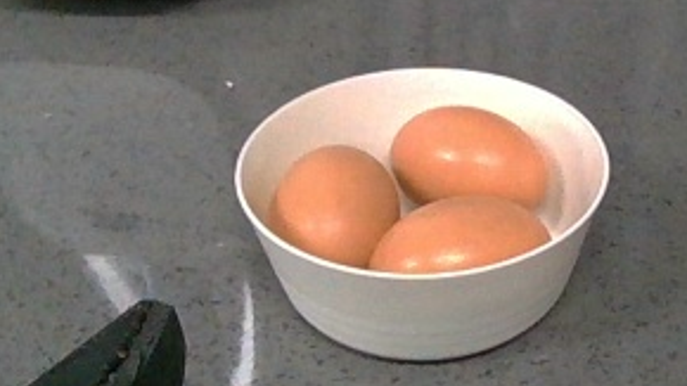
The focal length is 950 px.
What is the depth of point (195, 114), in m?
0.42
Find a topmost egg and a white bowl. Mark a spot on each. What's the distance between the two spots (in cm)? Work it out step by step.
Topmost egg: at (456, 150), depth ≈ 32.7 cm
White bowl: at (472, 311), depth ≈ 27.0 cm
Gap across the image ≈ 4.4 cm
Depth gap = 32.7 − 27.0 = 5.7 cm
Straight-line distance = √(gap across the image² + depth gap²) = √(4.4² + 5.7²) = 7.2 cm
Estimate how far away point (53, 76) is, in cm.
44.9
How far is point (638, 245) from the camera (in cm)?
34.0
